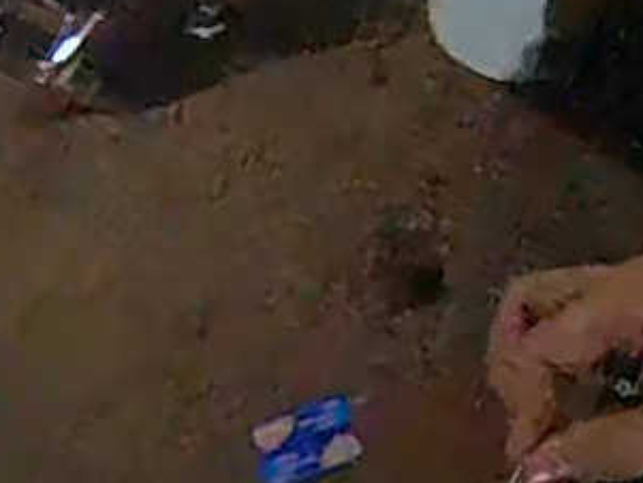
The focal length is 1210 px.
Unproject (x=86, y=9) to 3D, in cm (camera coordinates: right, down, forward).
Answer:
(-12.6, -12.5, 67.4)

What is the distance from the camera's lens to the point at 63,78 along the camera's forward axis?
67.4 centimetres

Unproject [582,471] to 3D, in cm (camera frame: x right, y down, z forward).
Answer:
(8.7, 7.7, 39.5)

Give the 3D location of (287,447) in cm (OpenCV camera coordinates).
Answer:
(-1.7, 10.2, 60.0)

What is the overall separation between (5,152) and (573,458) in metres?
0.388

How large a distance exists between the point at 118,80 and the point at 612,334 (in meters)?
0.367

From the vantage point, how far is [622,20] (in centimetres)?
61.1

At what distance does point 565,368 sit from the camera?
405 millimetres

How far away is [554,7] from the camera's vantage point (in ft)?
2.035

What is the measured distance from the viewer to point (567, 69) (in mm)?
634

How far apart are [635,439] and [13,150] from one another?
1.310 ft

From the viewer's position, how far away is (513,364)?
409 millimetres

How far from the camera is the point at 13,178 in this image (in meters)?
0.666

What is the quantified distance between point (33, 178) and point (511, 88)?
263 mm

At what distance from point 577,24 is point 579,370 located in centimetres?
27.2

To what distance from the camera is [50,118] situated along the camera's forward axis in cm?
67.1

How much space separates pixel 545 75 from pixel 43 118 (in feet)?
0.890

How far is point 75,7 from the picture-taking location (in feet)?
2.208
